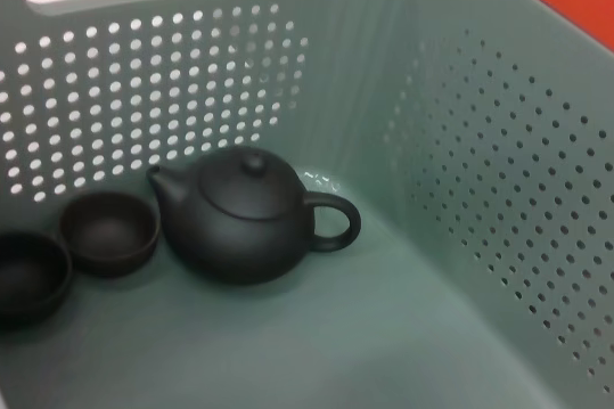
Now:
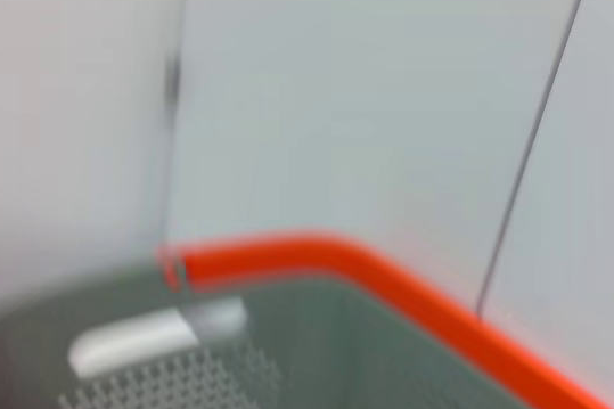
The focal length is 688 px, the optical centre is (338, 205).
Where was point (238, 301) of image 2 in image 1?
out of view
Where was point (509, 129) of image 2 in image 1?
out of view
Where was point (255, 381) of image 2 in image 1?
[277, 55]
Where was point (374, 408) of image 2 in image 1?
[424, 97]
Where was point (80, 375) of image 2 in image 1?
[36, 13]
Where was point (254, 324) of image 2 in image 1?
out of view
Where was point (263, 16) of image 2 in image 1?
out of view
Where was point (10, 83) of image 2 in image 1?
out of view
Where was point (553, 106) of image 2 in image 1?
out of view
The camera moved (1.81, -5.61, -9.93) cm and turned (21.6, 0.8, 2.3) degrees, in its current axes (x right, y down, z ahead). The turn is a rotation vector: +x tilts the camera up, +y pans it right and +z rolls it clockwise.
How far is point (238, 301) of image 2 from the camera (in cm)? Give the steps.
In image 1: out of view, so can't triangulate
Estimated depth ≈ 42.6 cm
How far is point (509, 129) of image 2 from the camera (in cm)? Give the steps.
In image 1: out of view, so can't triangulate
Estimated depth ≈ 39.0 cm
